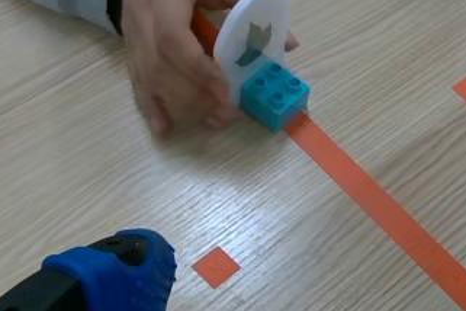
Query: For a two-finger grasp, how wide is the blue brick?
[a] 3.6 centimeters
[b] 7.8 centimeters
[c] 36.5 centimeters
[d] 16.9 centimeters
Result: a
